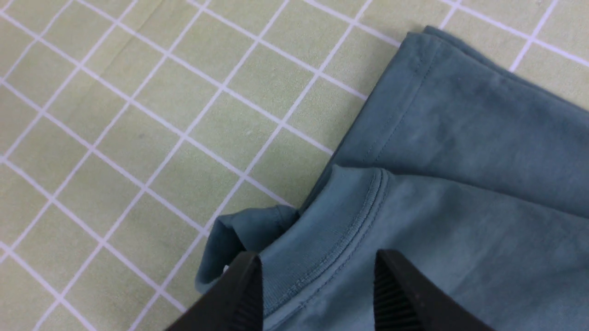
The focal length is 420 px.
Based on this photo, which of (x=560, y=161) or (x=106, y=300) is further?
(x=106, y=300)

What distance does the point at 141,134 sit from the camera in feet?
0.874

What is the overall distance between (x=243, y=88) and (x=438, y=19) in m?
0.126

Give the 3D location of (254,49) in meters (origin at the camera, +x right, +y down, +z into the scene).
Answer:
(-0.032, -0.080, 0.270)

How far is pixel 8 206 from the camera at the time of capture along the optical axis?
268mm

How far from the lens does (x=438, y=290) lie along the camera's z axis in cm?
9.1

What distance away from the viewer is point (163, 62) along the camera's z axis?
0.280 meters

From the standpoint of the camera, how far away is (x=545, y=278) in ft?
0.582

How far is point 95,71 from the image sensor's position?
0.944 ft

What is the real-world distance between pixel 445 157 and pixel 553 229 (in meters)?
0.058

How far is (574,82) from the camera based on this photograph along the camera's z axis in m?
0.228

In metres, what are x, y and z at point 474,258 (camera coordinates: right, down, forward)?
(0.075, 0.037, 0.184)

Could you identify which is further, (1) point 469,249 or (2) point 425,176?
(2) point 425,176

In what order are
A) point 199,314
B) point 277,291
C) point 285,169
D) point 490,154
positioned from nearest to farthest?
point 199,314, point 277,291, point 490,154, point 285,169

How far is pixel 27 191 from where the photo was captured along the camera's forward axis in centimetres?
26.8

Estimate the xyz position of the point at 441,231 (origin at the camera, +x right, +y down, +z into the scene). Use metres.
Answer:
(0.063, 0.027, 0.191)

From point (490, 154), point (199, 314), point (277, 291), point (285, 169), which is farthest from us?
point (285, 169)

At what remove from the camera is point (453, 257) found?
18.5 cm

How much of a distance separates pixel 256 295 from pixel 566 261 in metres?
0.142

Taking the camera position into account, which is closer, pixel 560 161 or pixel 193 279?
pixel 560 161

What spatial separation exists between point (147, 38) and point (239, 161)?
0.116m

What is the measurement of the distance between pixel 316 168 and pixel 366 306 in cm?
8.8
